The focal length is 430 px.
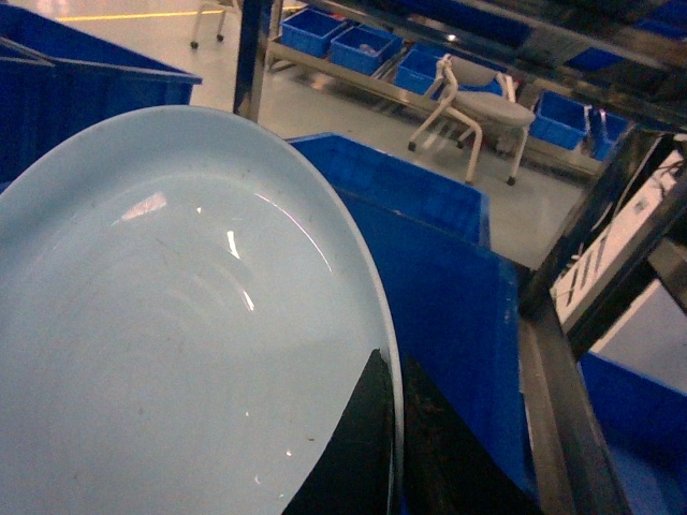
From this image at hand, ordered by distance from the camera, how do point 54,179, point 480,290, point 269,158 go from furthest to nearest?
point 480,290, point 54,179, point 269,158

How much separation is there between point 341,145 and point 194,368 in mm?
769

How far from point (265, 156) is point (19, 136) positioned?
658 mm

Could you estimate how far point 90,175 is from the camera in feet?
0.47

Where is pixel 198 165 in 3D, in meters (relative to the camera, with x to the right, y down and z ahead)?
(-0.048, -0.031, 0.135)

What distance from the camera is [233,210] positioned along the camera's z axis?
13.0 centimetres

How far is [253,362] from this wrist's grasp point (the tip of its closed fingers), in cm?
4.0

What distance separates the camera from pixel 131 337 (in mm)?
133

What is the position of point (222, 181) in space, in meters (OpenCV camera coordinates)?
(-0.039, -0.026, 0.132)

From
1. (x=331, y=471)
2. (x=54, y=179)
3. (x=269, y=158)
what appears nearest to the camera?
(x=331, y=471)

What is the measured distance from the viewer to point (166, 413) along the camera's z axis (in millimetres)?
121

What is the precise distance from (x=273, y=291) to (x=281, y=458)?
0.04 m

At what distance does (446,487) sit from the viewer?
2.47 inches

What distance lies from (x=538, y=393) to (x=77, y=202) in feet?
2.10

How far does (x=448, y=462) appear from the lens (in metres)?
0.07

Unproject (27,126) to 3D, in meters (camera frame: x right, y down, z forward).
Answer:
(-0.447, -0.194, 0.594)

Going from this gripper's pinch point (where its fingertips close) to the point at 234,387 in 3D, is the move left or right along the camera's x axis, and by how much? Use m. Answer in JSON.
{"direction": "left", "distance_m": 0.041}

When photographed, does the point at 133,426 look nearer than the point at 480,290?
Yes

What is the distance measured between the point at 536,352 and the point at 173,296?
707 millimetres

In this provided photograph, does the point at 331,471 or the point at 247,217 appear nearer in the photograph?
the point at 331,471

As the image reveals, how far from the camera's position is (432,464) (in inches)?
2.65

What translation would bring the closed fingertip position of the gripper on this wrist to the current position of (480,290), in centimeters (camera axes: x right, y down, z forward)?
(11.4, 0.0, 30.8)

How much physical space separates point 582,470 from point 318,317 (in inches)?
19.45

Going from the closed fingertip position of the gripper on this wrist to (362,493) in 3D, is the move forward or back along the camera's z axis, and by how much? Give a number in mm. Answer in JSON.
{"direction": "back", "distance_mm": 39}

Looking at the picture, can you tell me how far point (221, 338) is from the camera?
0.12 metres

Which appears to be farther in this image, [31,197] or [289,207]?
[31,197]

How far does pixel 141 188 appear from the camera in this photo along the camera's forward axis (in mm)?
144
